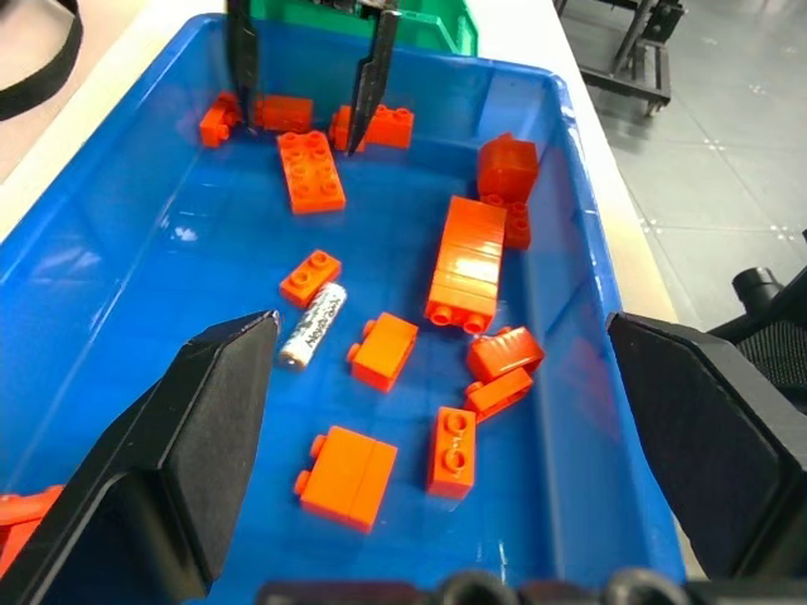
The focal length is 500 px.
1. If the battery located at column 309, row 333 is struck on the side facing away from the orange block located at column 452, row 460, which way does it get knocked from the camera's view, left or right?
right
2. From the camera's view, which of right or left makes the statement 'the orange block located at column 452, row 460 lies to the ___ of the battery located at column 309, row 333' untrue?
left
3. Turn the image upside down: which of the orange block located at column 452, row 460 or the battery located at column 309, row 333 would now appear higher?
the orange block
